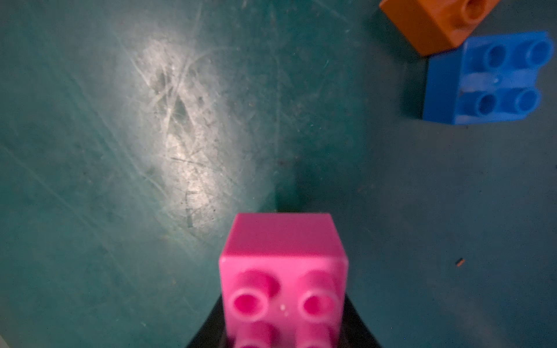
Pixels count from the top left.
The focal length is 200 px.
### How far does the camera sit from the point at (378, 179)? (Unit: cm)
11.0 cm

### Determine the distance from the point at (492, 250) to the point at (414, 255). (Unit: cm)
5.2 cm

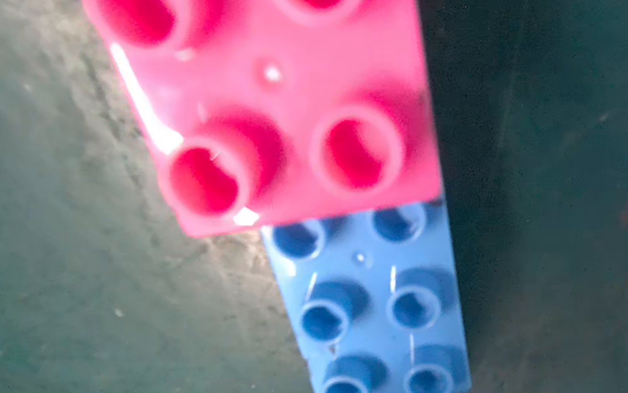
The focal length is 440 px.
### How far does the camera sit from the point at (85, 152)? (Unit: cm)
10.4 cm

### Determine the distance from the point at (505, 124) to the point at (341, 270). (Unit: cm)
4.2 cm

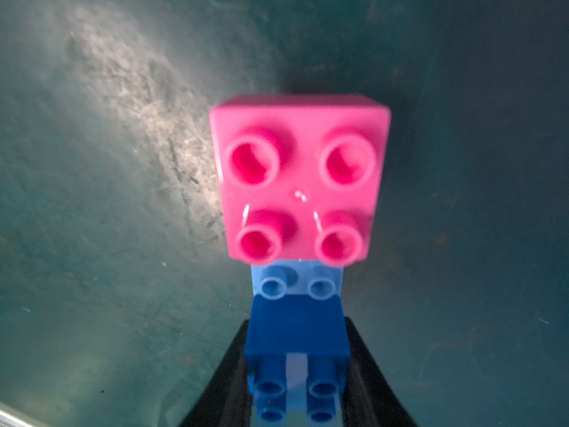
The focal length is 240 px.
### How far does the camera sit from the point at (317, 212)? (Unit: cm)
6.1 cm

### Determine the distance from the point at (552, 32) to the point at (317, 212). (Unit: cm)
8.5 cm

